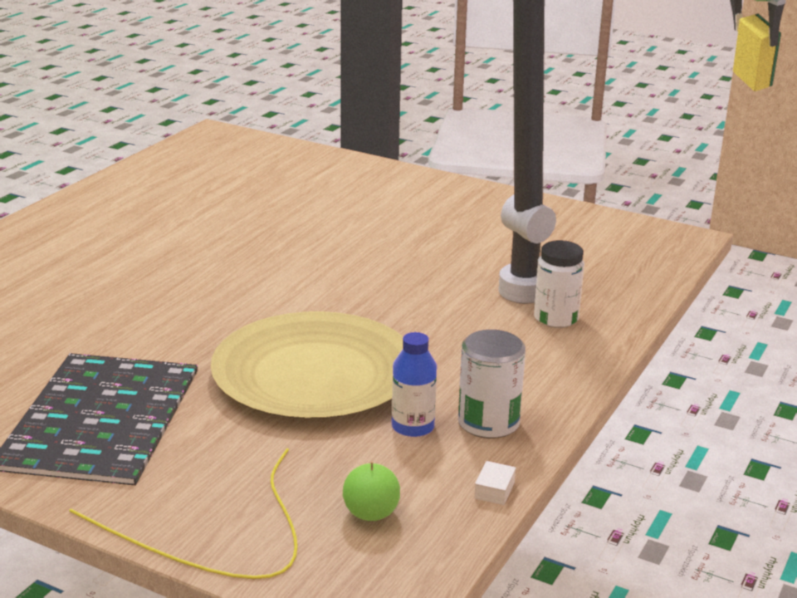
### From the camera, how far is the bottle at (413, 387), in m?
The camera is 1.44 m from the bottle at (413, 387).

### Tell me which of the block at (495, 482) and the sponge at (755, 53) sits nearer to the lens.
The block is closer to the camera.

### Can you tell me whether the surface at (178, 365) or the surface at (500, 88) is closer to the camera?
Should be the surface at (178, 365).

### Depth reading at the surface at (516, 87), in m?
Its depth is about 1.63 m.

### Which of these two is further from the camera: the surface at (465, 330), the surface at (290, 507)?
It's the surface at (465, 330).

### How far into the scene is the surface at (472, 31), counting from the camera, in m?
The camera is 3.36 m from the surface at (472, 31).

### Find out if the surface at (104, 438) is farther than 3 m from the camera
True or false?
False.

